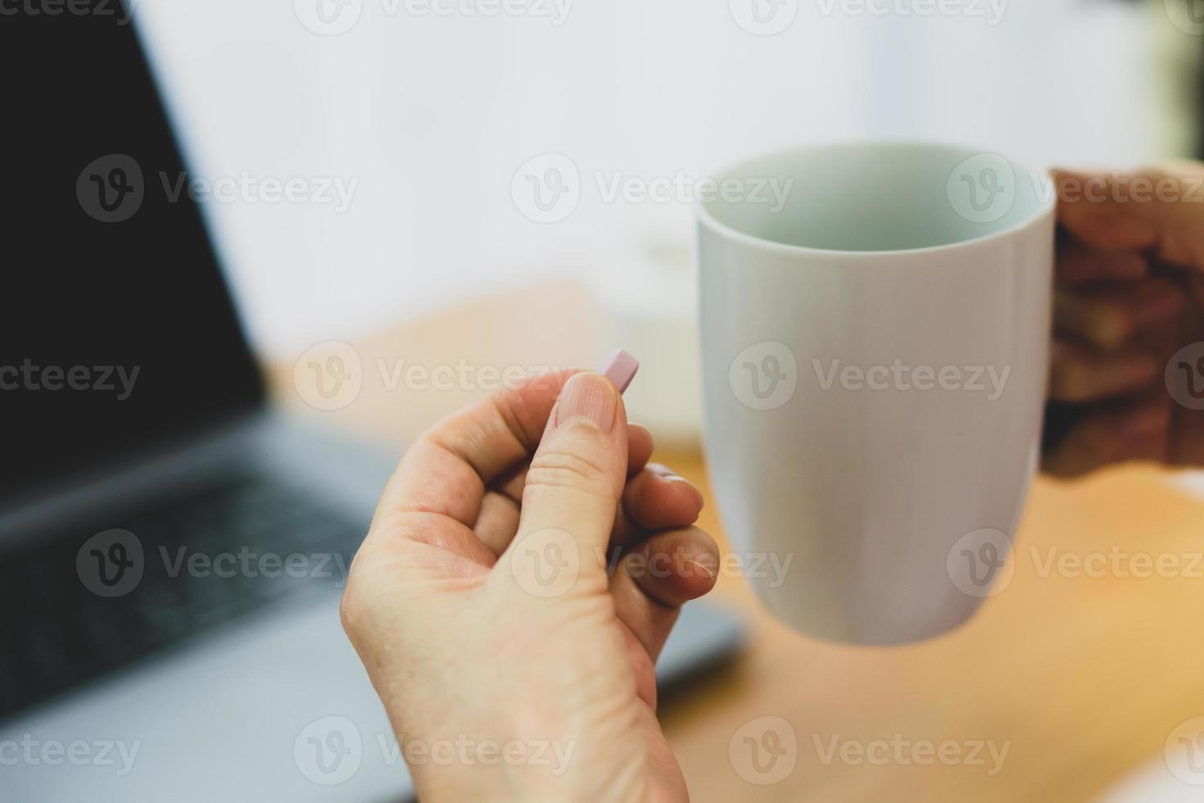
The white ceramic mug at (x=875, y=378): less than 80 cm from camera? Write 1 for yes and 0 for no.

1

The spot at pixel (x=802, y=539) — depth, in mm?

Looks like 404 mm.

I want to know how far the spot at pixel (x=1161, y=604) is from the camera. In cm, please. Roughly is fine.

It's roughly 49 cm from the lens.

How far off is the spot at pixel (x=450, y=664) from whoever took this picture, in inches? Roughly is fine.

Roughly 15 in from the viewpoint.

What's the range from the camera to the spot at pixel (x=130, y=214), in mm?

Close to 565 mm.

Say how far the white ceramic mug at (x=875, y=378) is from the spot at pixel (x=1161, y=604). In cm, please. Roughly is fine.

roughly 16 cm

